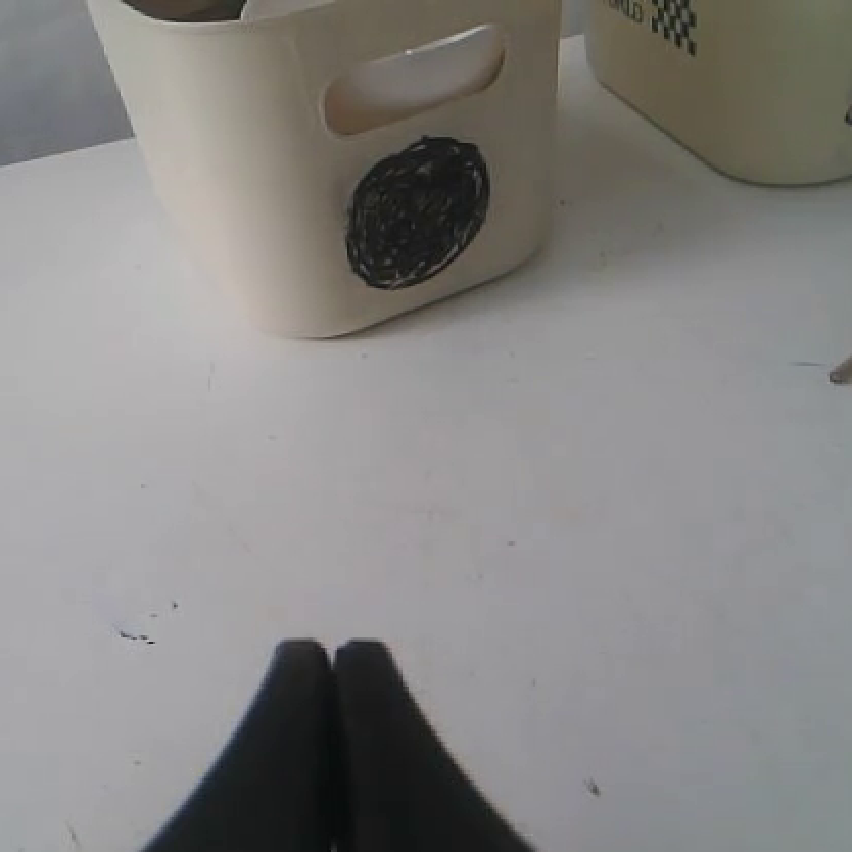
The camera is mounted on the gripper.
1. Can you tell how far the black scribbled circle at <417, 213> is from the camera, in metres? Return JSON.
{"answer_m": 0.431}
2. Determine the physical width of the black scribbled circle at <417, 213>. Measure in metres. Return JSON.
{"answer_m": 0.069}
